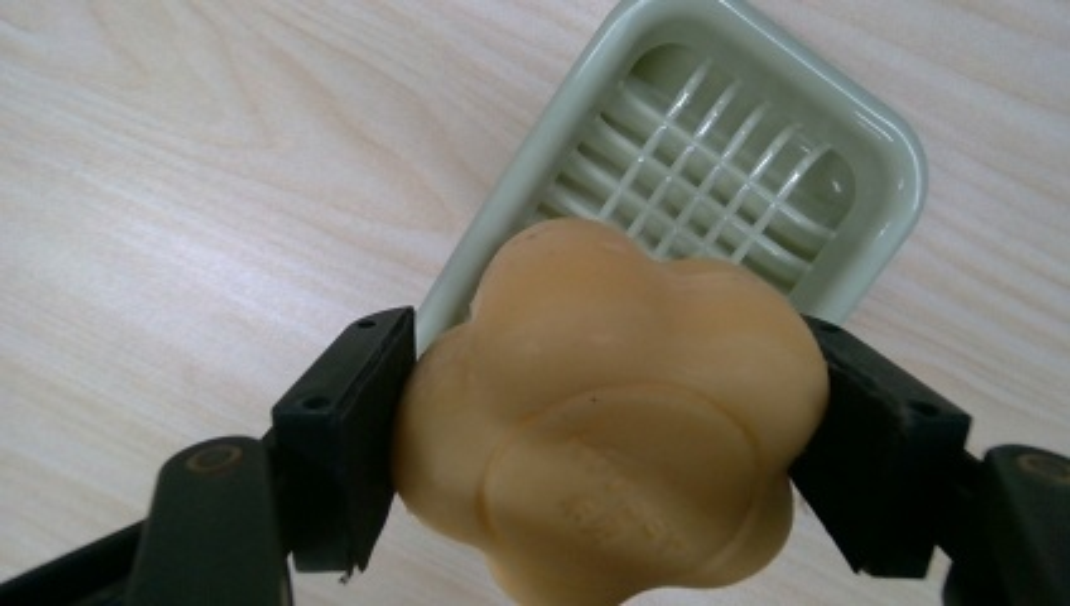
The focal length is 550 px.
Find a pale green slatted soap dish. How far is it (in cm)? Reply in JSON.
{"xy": [710, 145], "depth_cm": 13.9}
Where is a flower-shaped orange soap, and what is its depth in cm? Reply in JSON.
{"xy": [611, 412], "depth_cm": 6.9}
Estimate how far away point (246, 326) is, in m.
0.167
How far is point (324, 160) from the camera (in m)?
0.158
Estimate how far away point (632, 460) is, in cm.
7.1
